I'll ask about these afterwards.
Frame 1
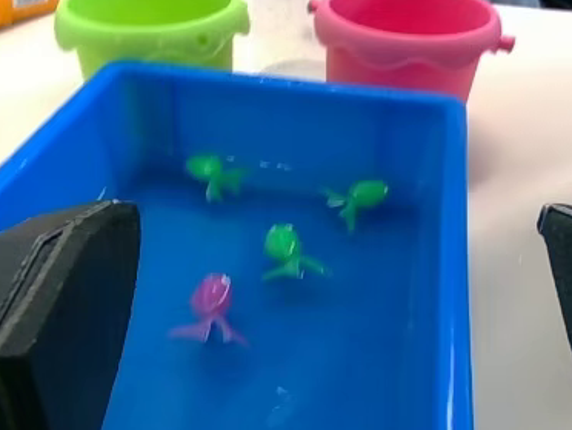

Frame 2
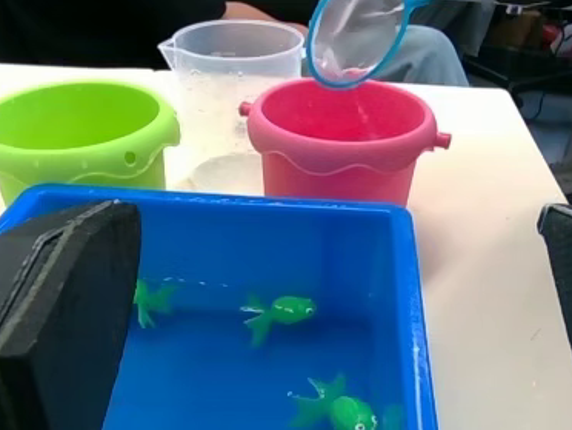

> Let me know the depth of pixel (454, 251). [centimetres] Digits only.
39.4
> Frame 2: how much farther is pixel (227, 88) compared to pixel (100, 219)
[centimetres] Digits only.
33.4
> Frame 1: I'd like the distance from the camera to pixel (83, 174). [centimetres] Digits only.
30.3
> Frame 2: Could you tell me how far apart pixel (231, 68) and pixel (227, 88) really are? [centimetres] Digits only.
1.7
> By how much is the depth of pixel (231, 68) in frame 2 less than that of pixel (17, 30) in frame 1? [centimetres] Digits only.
17.1
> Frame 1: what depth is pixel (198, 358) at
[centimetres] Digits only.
24.2
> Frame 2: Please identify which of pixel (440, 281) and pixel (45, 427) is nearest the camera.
pixel (45, 427)
